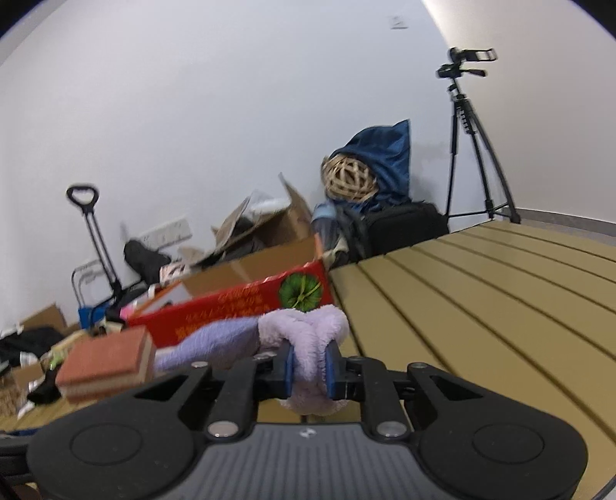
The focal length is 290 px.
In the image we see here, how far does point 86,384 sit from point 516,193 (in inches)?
92.17

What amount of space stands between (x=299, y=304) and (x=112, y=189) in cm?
116.6

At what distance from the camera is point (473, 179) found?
3.487 ft

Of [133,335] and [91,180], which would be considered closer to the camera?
[133,335]

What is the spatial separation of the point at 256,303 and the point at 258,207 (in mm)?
463

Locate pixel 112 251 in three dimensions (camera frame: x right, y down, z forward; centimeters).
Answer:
(-90.2, -12.3, 108.3)

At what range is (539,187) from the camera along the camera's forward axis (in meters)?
1.380

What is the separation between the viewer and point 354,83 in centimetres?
96.5

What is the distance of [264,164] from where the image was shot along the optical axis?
1039 mm

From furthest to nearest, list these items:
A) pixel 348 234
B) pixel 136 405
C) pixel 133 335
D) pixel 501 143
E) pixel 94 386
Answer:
pixel 501 143
pixel 348 234
pixel 133 335
pixel 94 386
pixel 136 405

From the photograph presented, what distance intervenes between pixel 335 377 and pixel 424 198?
46.17 inches

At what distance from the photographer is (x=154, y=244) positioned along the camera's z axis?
108.9 cm

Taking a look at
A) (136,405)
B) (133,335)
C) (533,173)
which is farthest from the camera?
(533,173)

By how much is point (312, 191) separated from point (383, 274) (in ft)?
2.369

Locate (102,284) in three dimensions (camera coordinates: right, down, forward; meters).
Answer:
(-0.990, 0.032, 1.113)

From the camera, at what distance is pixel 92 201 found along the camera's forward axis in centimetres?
83.1

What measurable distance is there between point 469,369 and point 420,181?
1.068 m

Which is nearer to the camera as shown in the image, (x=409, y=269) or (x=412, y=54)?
(x=409, y=269)

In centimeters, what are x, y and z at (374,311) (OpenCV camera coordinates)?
(7.7, 3.9, 33.1)

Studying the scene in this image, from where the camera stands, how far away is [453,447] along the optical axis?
45 millimetres

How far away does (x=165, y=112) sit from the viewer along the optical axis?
0.956 metres

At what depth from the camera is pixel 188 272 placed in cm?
75.8
